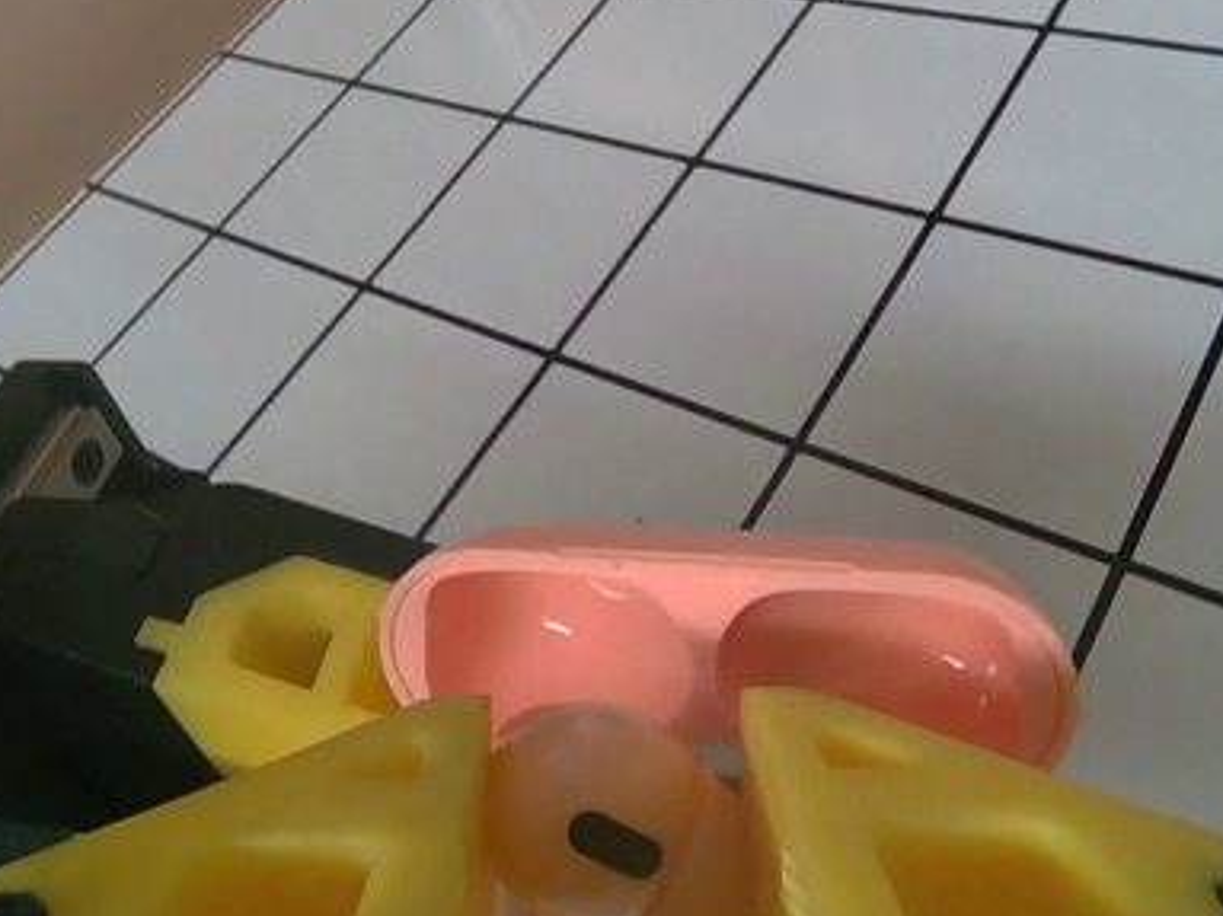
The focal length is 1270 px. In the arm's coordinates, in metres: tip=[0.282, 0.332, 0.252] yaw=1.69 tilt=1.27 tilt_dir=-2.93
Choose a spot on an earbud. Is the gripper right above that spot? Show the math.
Earbud: at (614, 828)
Going straight down, the gripper lands at: (617, 762)
Offset right in the picture: about 0.001 m
Offset up in the picture: about -0.008 m
Picture right, in the arm's axes = (cos(yaw), sin(yaw)) = (cos(1.69), sin(1.69)) = (-0.119, 0.993)
Picture up, in the arm's axes = (-sin(yaw), cos(yaw)) = (-0.993, -0.119)
Move = offset right * picture right + offset up * picture up = 0.001 * (-0.119, 0.993) + (-0.008) * (-0.993, -0.119) = (0.008, 0.002) m
Target = tip + move = (0.282, 0.332) + (0.008, 0.002) = (0.290, 0.334) m
Length of the move = sqrt(0.008^2 + 0.002^2) = 0.008 m
Lined up (within 0.02 m)? 0.008 < 0.02, so yes
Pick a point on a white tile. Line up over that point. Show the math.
White tile: at (1020, 381)
Going straight down, the gripper lands at: (617, 762)
Offset right in the picture: about 0.058 m
Offset up in the picture: about 0.212 m
Picture right, in the arm's axes = (cos(yaw), sin(yaw)) = (cos(1.69), sin(1.69)) = (-0.119, 0.993)
Picture up, in the arm's axes = (-sin(yaw), cos(yaw)) = (-0.993, -0.119)
Move = offset right * picture right + offset up * picture up = 0.058 * (-0.119, 0.993) + 0.212 * (-0.993, -0.119) = (-0.217, 0.032) m
Target = tip + move = (0.282, 0.332) + (-0.217, 0.032) = (0.065, 0.364) m
Length of the move = sqrt((-0.217)^2 + 0.032^2) = 0.219 m
Lined up before the move (within 0.02 m)? 0.219 >= 0.02, so no
